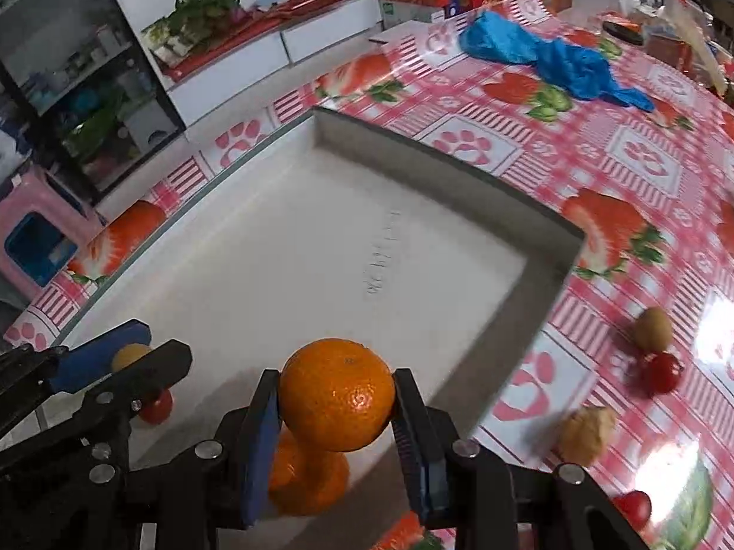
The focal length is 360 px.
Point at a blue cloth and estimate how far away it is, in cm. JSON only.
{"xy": [579, 70], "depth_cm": 26.3}
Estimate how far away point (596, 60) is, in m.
0.251
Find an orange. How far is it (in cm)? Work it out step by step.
Position in the image: (335, 388)
Edges: (279, 381), (391, 409)
Apparent size = sqrt((391 - 279)**2 + (409 - 381)**2) = 115 px
True size ~ 3.5 cm
Distance = focal length * true size / apparent size = 360 * 3.5 / 115 = 11.0 cm
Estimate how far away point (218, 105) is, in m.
1.331
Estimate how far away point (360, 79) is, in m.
0.287
